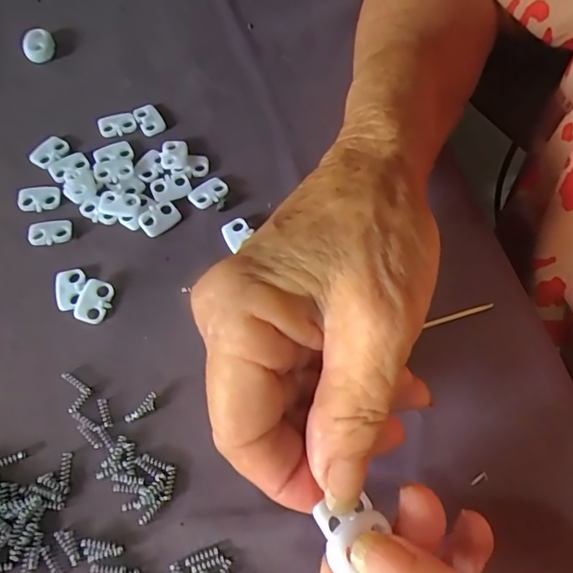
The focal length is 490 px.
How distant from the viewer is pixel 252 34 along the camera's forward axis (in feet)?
0.940

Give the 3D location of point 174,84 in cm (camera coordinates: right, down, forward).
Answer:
(-6.0, -10.9, 26.3)

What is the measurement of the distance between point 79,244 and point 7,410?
76 mm

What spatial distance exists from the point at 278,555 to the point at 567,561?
0.329ft

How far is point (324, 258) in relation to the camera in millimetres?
135

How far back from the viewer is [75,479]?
18.1 cm

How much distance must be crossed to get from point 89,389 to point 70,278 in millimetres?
51

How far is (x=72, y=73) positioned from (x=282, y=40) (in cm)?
11.8

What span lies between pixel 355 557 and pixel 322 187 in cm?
10.5

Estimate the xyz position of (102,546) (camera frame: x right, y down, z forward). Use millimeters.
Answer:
(-64, 90, 170)

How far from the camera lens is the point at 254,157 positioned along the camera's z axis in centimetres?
25.3

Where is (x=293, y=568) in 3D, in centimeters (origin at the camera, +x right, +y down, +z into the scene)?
(0.3, 9.9, 17.1)

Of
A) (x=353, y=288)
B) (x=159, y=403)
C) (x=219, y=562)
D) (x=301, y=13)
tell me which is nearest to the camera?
(x=353, y=288)

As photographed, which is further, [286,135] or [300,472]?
[286,135]

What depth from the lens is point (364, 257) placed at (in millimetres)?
134

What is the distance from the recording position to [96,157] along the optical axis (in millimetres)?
241

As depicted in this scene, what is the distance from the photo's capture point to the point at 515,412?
199 millimetres

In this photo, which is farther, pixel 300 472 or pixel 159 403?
pixel 159 403

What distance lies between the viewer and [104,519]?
0.174 metres

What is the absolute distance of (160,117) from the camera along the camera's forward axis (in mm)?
252

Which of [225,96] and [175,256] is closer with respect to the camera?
[175,256]

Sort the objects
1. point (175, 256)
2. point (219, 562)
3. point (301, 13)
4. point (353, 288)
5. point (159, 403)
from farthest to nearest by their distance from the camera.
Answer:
point (301, 13) > point (175, 256) > point (159, 403) > point (219, 562) > point (353, 288)
